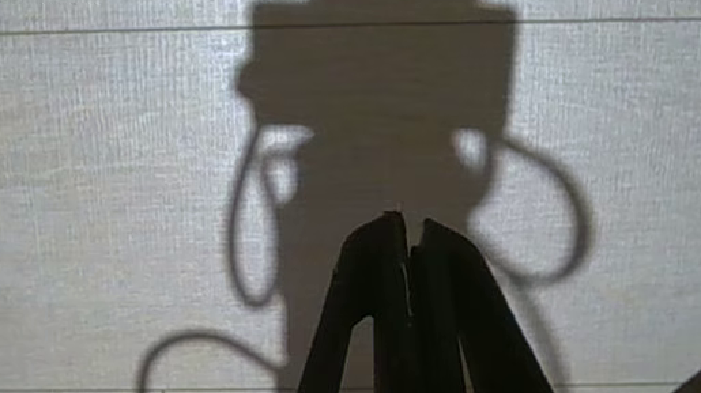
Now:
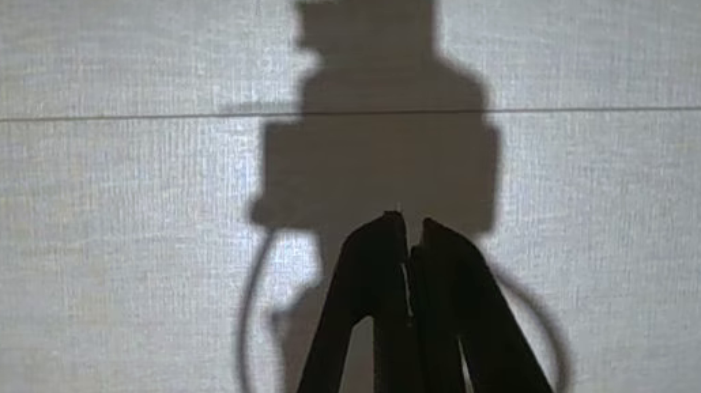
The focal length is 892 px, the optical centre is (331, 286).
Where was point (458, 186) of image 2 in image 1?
[469, 106]
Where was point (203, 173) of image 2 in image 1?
[184, 94]
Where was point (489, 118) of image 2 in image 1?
[507, 29]
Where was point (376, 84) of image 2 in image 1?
out of view
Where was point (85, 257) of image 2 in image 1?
[56, 189]
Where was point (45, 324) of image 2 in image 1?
[16, 262]
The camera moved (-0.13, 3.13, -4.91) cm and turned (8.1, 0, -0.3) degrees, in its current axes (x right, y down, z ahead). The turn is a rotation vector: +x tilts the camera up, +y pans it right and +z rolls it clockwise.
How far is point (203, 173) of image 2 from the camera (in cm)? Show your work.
In image 1: (184, 94)
Lens distortion: small
With the camera's turn undone = (184, 94) rotated by (-8.1, 0, 0.3) degrees = (188, 222)
Parallax in y = 222 - 173 = 49 px
Pixels from centre = 222 - 286 = -64 px
Depth = (focal length · move down - pixels from centre · move ahead) / parallax = (892 · 3.13 - (-64) · (-4.91)) / 49 = (2791.96 - 314.24) / 49 = 2477.72 / 49 = 50.6 cm
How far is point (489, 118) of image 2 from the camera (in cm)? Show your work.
In image 1: (507, 29)
Lens distortion: small
With the camera's turn undone = (507, 29) rotated by (-8.1, 0, 0.3) degrees = (503, 162)
Parallax in y = 162 - 118 = 44 px
Pixels from centre = 162 - 286 = -124 px
Depth = (focal length · move down - pixels from centre · move ahead) / parallax = (892 · 3.13 - (-124) · (-4.91)) / 44 = (2791.96 - 608.84) / 44 = 2183.12 / 44 = 49.6 cm
